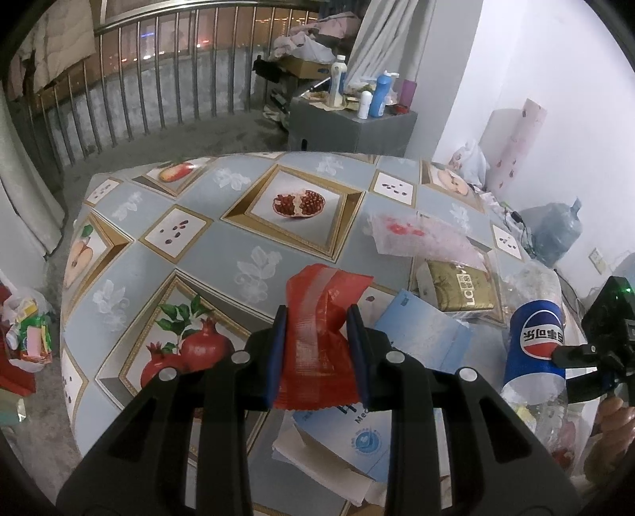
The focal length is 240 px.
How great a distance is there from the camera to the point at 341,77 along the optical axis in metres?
0.723

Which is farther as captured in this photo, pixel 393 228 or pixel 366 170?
pixel 366 170

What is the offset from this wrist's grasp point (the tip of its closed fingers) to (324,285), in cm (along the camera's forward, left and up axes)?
(0.1, -0.3, 1.7)

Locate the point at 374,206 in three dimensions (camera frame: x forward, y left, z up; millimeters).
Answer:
(299, -70, 57)

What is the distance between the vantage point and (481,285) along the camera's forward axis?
201 mm

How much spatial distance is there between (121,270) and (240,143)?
1.429m

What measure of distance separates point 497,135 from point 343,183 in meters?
1.585

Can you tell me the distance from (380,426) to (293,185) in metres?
0.275

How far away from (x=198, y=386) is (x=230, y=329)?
114mm

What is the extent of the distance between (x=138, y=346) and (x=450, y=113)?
1399 mm

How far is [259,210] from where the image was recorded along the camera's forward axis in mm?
266

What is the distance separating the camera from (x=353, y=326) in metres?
0.104

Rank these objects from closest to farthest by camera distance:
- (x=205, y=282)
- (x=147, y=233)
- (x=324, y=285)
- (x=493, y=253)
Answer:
(x=324, y=285) → (x=205, y=282) → (x=147, y=233) → (x=493, y=253)

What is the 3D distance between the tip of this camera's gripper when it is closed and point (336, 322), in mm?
17

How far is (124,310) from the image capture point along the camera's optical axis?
0.160 m

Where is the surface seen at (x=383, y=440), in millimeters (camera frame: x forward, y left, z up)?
(106, -37, -109)

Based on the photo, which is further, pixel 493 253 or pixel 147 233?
pixel 493 253

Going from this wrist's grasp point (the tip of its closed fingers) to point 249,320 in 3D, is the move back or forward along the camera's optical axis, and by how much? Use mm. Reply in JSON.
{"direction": "forward", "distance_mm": 52}

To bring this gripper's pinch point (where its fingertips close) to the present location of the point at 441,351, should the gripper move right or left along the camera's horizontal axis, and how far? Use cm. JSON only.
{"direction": "right", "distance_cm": 8.7}

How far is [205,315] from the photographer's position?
0.178 metres

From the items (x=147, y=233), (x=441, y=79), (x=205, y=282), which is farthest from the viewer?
(x=441, y=79)

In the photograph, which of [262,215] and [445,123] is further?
[445,123]

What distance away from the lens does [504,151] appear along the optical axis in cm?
108.7

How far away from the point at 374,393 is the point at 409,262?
0.652ft

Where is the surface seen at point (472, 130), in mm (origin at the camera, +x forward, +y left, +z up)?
(1167, -963, 763)

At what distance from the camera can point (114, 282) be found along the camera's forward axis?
174 millimetres
